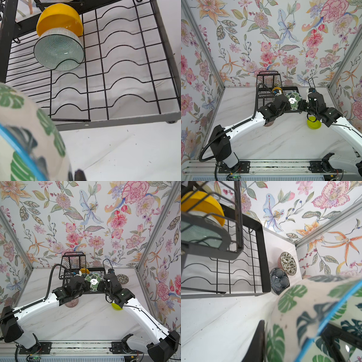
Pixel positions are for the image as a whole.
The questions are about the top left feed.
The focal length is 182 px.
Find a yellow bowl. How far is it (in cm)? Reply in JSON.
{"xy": [59, 18], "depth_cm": 39.6}
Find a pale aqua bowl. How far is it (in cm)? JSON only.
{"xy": [59, 51], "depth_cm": 43.2}
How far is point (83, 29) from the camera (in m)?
0.446
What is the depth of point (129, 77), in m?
0.362
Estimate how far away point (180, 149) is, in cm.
30.0
